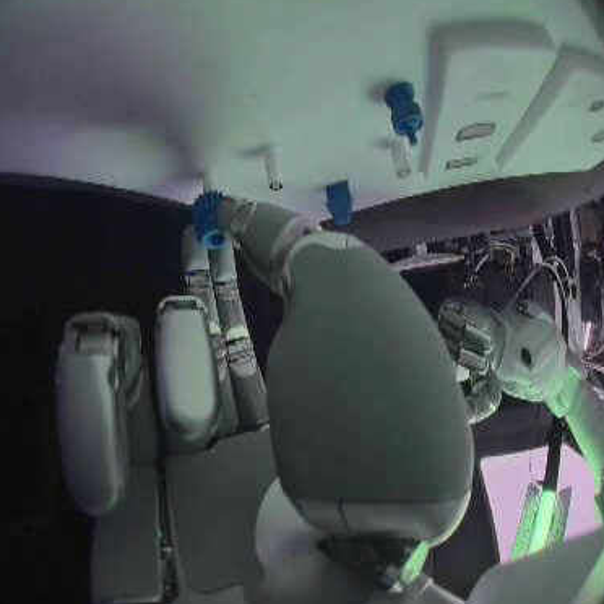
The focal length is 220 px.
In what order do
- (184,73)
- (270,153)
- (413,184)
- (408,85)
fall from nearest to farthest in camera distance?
(184,73) < (408,85) < (270,153) < (413,184)

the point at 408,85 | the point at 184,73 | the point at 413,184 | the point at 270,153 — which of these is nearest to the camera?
the point at 184,73

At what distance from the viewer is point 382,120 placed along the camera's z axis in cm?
9.6

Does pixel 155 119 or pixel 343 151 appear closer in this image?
pixel 155 119

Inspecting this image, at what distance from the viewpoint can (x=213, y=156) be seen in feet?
0.333

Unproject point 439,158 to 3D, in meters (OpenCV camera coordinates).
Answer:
(0.093, -0.075, 0.120)

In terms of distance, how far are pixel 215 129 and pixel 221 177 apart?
0.043 metres

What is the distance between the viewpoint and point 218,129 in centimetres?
8.3

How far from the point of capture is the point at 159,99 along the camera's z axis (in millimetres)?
57

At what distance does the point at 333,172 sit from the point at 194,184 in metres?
0.096

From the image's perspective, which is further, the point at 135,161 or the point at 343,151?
the point at 343,151

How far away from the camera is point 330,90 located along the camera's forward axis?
7.5cm

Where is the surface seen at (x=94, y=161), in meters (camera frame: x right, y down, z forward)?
(-0.099, -0.056, 0.068)

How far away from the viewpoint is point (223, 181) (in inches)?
5.01

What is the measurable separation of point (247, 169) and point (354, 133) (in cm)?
6.5

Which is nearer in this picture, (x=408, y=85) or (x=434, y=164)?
(x=408, y=85)

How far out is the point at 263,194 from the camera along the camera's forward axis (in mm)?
158

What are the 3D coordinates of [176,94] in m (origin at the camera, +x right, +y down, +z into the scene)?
(-0.044, -0.062, 0.058)

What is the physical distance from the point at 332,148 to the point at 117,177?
0.125m

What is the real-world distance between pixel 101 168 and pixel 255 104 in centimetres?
8.4

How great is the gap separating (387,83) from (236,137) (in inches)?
2.84

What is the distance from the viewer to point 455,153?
0.367ft

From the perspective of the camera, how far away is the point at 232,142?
3.73 inches
